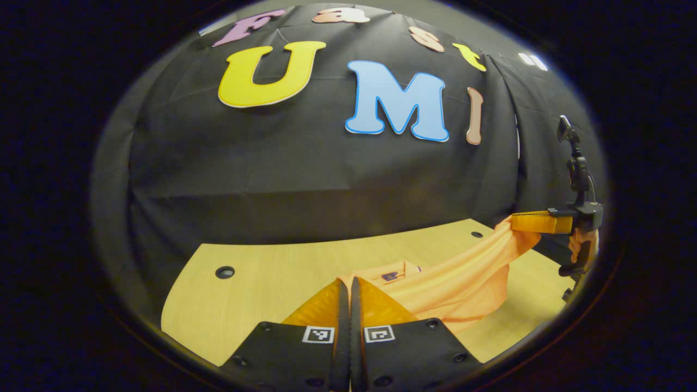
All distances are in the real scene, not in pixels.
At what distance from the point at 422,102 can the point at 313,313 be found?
686 mm

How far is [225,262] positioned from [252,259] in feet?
0.294

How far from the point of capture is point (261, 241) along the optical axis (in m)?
0.505

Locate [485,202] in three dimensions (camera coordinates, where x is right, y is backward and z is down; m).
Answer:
(0.724, -0.707, 0.012)

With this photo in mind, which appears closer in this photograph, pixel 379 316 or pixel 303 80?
pixel 379 316

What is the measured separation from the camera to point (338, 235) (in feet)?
1.832

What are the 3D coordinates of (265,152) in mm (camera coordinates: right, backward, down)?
(-236, -440, -154)

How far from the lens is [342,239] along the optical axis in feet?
1.861

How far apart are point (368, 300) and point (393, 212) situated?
0.504 meters

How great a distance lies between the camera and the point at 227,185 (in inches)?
17.00

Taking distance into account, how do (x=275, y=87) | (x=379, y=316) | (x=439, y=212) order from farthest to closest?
(x=439, y=212) > (x=275, y=87) > (x=379, y=316)

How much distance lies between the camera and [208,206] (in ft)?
1.407

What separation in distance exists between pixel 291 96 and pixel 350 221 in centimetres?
48.2

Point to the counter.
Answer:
(261,293)

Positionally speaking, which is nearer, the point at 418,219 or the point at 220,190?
the point at 220,190

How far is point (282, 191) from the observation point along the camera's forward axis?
18.77 inches

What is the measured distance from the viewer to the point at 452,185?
613mm

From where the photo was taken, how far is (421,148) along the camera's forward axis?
53.7cm
